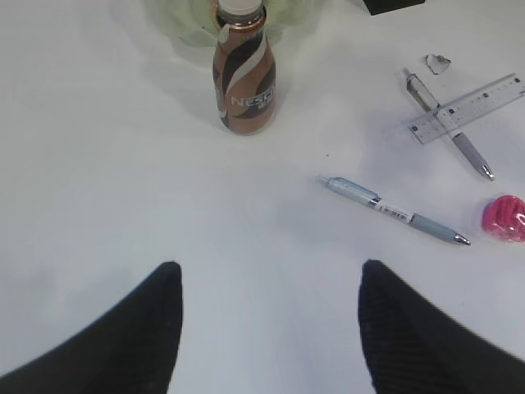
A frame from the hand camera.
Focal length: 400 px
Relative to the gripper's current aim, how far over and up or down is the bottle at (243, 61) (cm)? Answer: left: 2 cm; up: 5 cm
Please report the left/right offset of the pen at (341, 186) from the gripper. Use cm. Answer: right: 7 cm
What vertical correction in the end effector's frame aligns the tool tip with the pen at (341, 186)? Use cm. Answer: down: 7 cm
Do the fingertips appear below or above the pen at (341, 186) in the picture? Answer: below
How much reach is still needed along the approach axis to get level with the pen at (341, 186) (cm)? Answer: 26 cm
